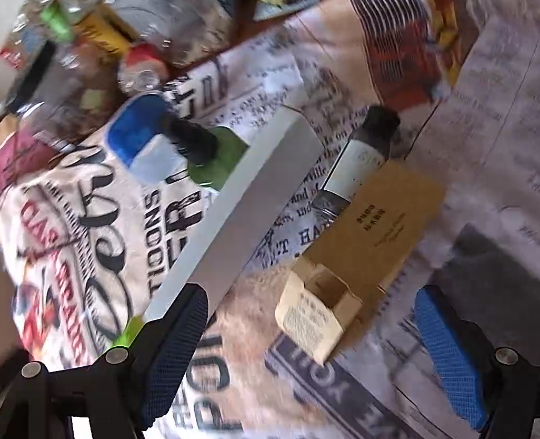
[request] Do you think point [523, 241] or point [263, 253] is closer to the camera?
[reply] point [523, 241]
[request] What's the camera's distance to point [322, 26]? Measure in metres. Roughly is fine. Digits only.
[reply] 0.25
[request] Point [62, 350] and point [471, 239]: which one is nearer to the camera?
[reply] point [471, 239]
